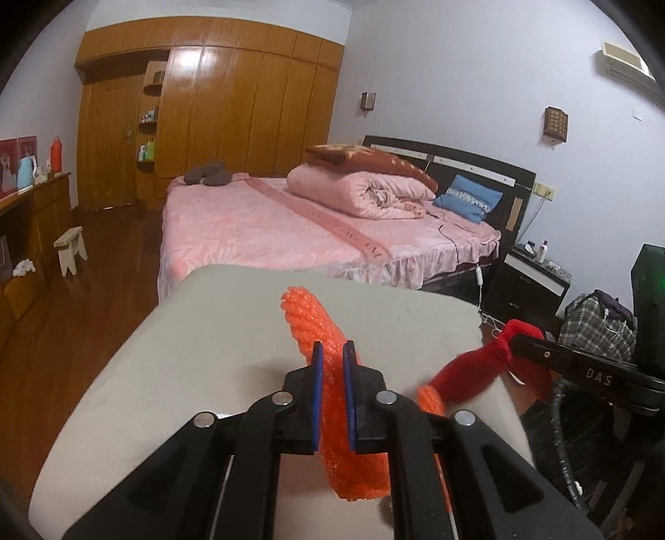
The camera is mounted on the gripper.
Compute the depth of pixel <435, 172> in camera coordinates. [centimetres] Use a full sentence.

The distance between the lens and pixel <435, 172> is 195.4 cm.

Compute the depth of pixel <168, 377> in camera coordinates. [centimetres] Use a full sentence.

The distance between the lens and pixel <168, 377> is 23.9 cm.

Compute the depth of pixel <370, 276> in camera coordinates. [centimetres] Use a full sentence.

The distance between the lens and pixel <370, 276> is 88.5 cm.

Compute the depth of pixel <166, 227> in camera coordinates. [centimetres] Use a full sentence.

The distance between the lens and pixel <166, 227> is 82.8 cm.

